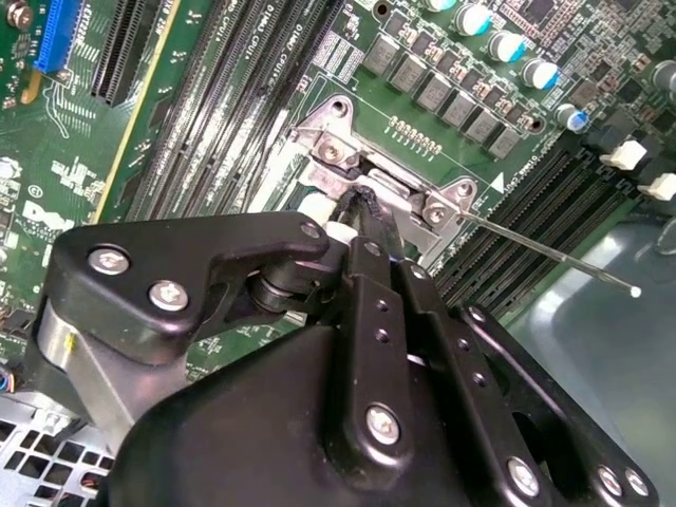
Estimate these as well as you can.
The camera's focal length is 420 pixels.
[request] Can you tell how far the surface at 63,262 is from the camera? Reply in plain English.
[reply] I'd estimate 0.068 metres.
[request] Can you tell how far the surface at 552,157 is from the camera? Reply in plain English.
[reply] Around 0.148 metres.
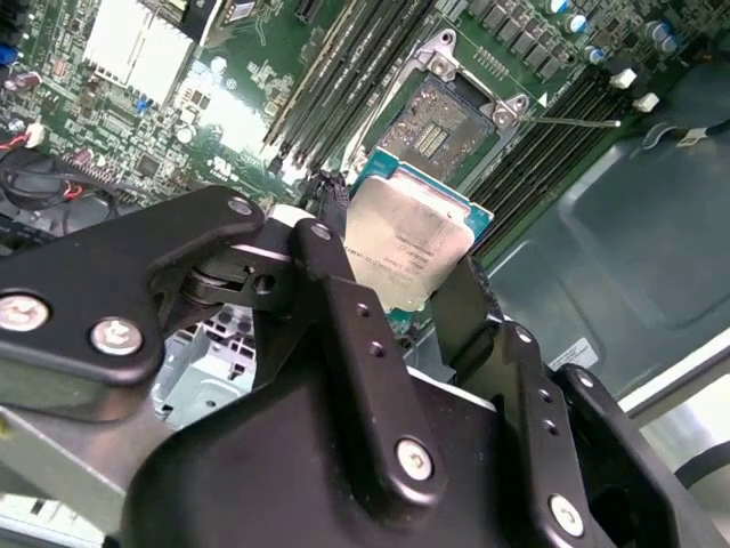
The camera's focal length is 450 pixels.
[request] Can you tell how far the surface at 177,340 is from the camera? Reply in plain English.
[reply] I'd estimate 0.315 metres.
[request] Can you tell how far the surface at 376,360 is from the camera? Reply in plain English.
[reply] Around 0.078 metres.
